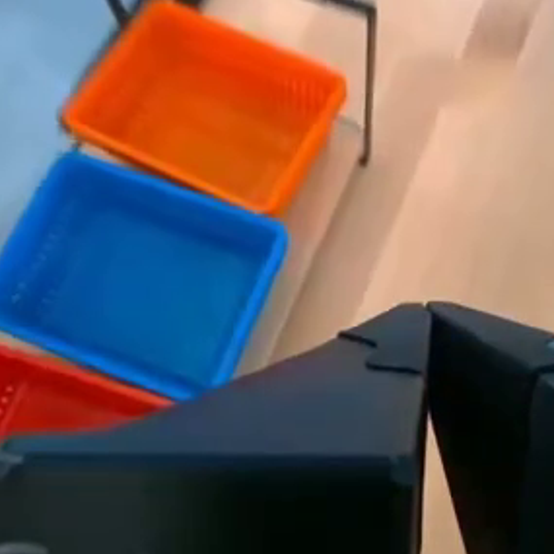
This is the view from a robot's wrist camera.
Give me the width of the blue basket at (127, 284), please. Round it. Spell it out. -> six inches
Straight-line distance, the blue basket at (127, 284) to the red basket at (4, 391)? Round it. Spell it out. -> four inches
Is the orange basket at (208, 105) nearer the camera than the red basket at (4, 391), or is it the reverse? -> the red basket
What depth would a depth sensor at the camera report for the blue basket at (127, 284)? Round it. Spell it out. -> sixteen inches
